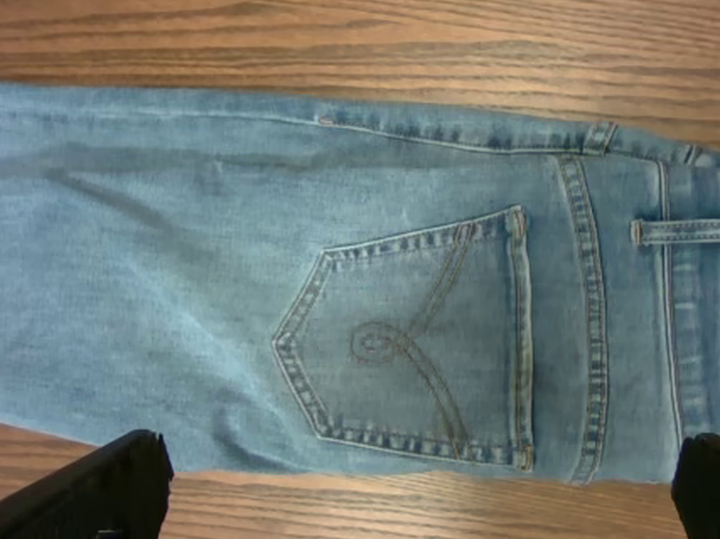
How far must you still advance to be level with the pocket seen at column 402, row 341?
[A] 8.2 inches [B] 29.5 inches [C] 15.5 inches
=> A
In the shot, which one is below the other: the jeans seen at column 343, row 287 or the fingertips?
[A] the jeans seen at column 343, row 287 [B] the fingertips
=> B
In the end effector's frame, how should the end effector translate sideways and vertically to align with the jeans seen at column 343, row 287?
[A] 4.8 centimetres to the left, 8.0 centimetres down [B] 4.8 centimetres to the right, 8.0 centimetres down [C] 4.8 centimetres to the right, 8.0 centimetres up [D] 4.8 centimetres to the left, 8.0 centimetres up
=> A
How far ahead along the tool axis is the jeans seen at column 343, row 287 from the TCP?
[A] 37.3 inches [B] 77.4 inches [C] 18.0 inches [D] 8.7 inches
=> D
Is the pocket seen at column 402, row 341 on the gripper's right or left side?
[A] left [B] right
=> A
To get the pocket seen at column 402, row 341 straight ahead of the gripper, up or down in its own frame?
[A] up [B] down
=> B
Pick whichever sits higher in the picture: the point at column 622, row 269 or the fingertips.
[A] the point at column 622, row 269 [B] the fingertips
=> A
